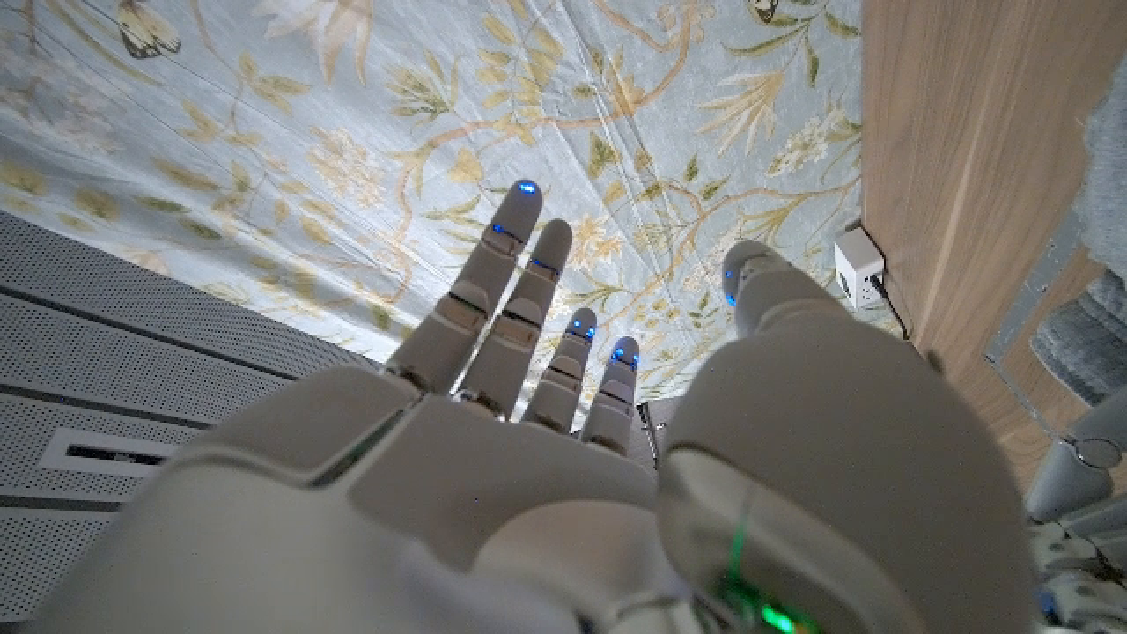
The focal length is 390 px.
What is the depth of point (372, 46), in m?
0.35
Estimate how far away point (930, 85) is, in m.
0.35
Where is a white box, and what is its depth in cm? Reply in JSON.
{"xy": [858, 270], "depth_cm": 65.2}
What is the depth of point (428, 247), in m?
0.54
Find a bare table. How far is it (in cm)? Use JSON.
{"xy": [987, 161], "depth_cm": 33.1}
